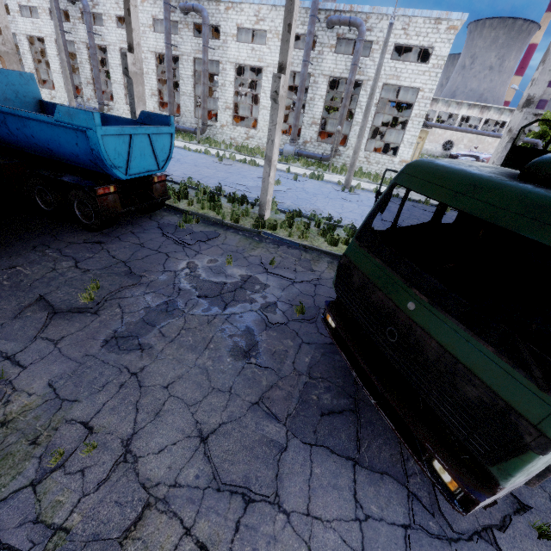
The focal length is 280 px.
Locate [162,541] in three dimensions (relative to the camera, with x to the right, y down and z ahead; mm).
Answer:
(-1173, 2753, 2855)

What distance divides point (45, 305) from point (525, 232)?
24.4 ft

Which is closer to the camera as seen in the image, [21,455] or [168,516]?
[168,516]

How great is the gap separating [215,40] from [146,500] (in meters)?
32.9

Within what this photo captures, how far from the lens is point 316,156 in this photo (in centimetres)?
2545

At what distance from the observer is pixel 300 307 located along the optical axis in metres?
6.23

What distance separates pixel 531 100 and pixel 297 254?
7.34 metres

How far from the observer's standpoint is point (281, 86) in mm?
8820

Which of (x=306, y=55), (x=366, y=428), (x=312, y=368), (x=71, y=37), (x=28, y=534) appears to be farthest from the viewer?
(x=71, y=37)

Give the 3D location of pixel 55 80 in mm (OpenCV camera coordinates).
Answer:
(-26373, -23380, 33031)

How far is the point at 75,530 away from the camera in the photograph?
282cm

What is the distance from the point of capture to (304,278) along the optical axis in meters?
7.70

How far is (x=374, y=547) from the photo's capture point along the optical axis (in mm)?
3055

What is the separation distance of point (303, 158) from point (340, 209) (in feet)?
45.7

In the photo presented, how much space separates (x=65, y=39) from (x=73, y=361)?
135 ft

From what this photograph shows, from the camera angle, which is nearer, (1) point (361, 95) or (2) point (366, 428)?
(2) point (366, 428)

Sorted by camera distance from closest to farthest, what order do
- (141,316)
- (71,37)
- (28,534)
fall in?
(28,534) → (141,316) → (71,37)

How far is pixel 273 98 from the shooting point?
8.97 metres

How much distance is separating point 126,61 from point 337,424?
1334 cm

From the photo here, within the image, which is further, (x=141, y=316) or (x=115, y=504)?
(x=141, y=316)

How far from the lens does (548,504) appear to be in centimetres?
365

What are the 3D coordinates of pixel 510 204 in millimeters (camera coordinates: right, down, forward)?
(2117, -641, 2486)

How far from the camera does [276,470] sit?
3.56m
